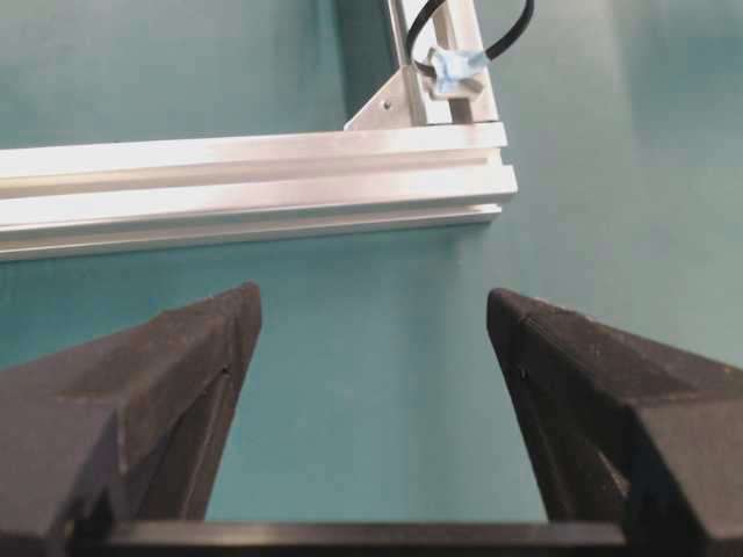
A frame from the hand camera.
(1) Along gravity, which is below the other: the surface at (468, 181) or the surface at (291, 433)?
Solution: The surface at (291, 433) is lower.
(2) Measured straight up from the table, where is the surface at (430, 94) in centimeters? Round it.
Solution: Its height is 3cm.
